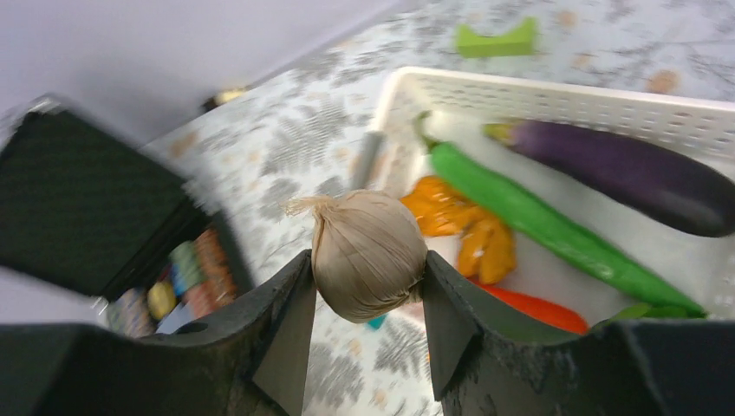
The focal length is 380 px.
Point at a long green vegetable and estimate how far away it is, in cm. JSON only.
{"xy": [485, 186], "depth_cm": 33.0}
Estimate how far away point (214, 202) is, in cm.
57.3
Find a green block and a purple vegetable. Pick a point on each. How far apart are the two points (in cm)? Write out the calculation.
Green block: at (511, 43), depth ≈ 35.8 cm
Purple vegetable: at (657, 181), depth ≈ 26.4 cm
Offset in the image plane ≈ 15.6 cm
Depth offset = 35.8 - 26.4 = 9.4 cm
Straight-line distance = √(offset in the image plane² + depth offset²) = √(15.6² + 9.4²) = 18.2 cm
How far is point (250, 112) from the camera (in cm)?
56.4
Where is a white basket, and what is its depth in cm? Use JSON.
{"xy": [687, 125], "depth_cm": 25.5}
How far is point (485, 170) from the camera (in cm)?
33.7
